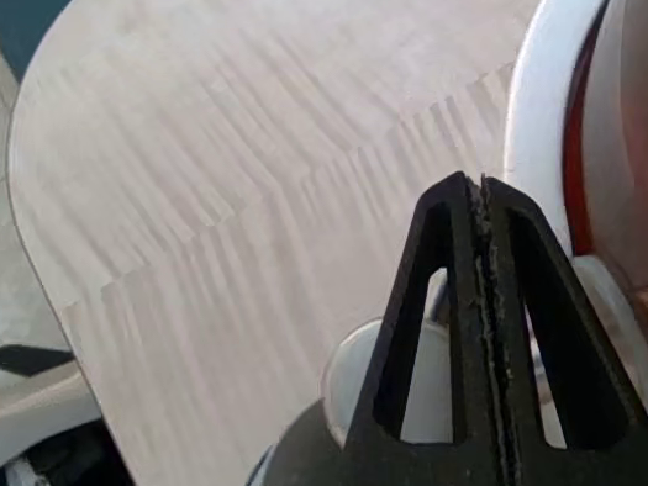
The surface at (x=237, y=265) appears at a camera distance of 0.42 m.
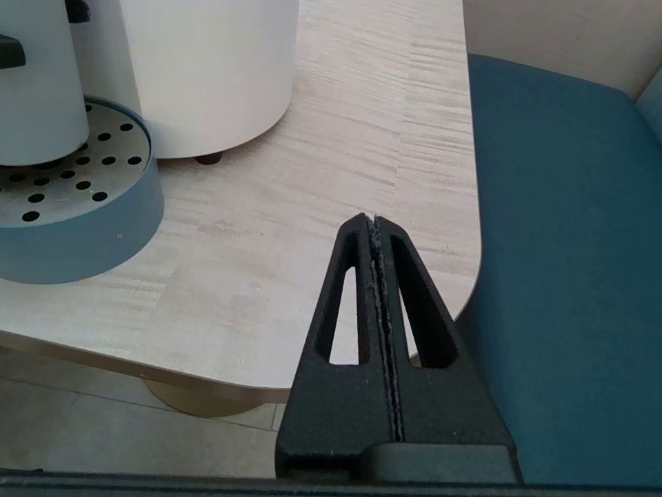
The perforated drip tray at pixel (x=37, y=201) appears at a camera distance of 0.24 m.
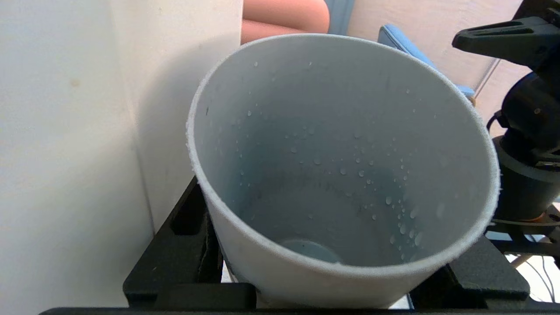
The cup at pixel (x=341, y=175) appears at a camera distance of 0.14 m.
